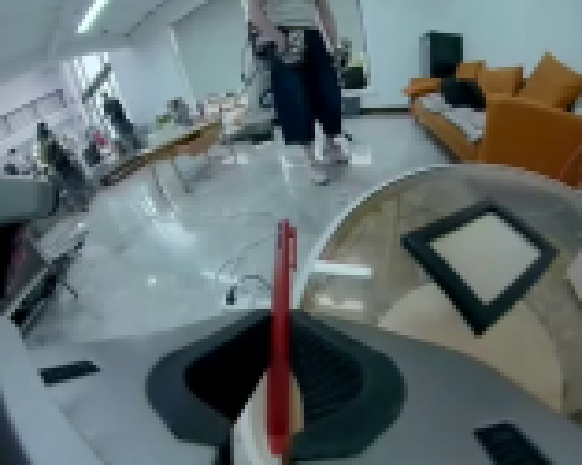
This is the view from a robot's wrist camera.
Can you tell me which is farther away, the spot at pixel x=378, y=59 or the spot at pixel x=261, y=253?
spot at pixel x=378, y=59

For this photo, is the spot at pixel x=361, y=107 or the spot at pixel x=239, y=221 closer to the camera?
spot at pixel x=239, y=221

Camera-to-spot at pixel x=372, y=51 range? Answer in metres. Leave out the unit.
1.93

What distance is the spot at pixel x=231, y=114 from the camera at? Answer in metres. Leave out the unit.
2.87

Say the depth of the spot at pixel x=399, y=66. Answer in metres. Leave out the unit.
1.93

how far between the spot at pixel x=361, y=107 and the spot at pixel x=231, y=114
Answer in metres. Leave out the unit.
2.09

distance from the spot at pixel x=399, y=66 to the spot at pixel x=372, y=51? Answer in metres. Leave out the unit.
0.43

